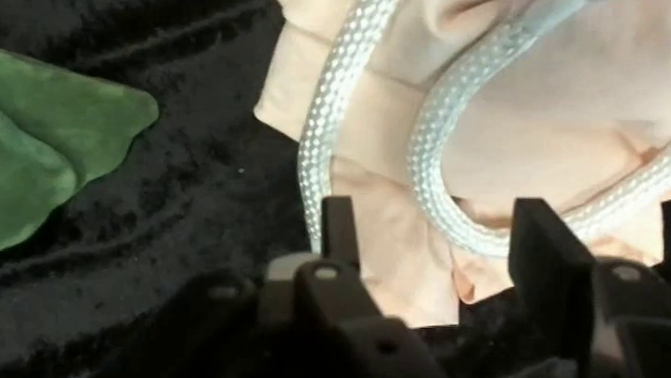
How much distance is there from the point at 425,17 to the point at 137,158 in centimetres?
15.5

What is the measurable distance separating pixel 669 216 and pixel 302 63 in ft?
0.634

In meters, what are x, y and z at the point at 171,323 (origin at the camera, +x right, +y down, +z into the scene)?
(-0.026, 0.021, 0.110)

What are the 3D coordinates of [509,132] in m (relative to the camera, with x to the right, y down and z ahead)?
(0.067, -0.022, 0.265)

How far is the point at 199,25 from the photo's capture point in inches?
11.46

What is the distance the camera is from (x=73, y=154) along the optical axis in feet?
0.939

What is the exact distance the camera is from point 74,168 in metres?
0.290

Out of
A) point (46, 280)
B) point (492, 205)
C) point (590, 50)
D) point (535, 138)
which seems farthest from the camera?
point (46, 280)

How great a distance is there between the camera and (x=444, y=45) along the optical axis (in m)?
0.227

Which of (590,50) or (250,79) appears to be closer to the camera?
(590,50)

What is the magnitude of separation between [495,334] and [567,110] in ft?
0.436

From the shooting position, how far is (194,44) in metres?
0.293

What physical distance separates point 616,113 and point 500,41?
66 mm

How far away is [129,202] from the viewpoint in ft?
1.033

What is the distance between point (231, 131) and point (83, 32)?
0.077 meters

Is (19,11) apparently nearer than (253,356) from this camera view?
No

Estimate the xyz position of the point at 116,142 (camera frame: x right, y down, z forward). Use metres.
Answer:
(-0.096, -0.020, 0.294)

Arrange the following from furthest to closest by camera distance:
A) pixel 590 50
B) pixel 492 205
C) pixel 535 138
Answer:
1. pixel 492 205
2. pixel 535 138
3. pixel 590 50

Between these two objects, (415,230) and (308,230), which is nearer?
(415,230)

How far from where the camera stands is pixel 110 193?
31.3 cm

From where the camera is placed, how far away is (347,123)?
0.264 m

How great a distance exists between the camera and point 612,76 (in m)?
0.247
